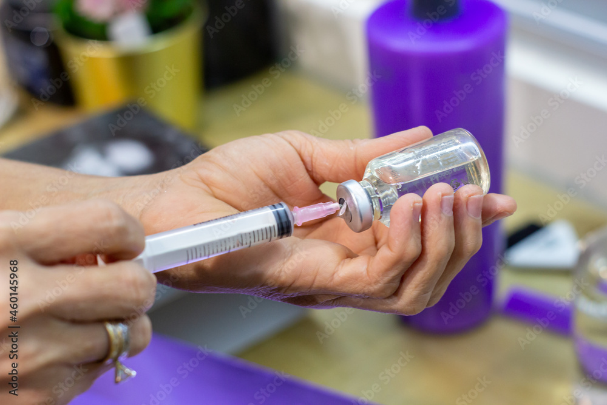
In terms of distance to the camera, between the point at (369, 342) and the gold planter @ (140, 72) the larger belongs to the gold planter @ (140, 72).
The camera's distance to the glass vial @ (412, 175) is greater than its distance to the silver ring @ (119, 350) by 2.3 inches.
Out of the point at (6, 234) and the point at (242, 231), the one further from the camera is the point at (242, 231).
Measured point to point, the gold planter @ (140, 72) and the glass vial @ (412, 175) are 12.0 inches apart.
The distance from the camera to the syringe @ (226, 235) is 14.3 inches.
